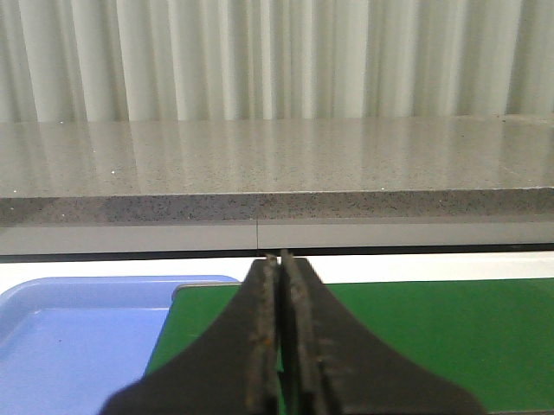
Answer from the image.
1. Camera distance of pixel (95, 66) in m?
1.082m
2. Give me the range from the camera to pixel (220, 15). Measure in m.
1.026m
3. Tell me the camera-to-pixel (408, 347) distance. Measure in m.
0.311m
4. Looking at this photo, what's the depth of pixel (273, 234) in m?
0.597m
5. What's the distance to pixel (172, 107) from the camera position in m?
1.117m
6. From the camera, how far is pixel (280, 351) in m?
0.101m
